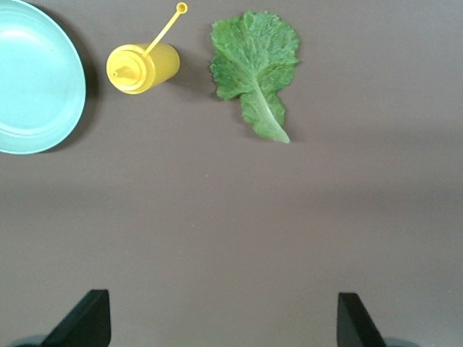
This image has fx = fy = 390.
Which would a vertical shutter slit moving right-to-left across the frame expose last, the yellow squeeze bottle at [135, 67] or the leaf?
The yellow squeeze bottle
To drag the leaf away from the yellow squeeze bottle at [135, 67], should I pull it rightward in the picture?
Yes
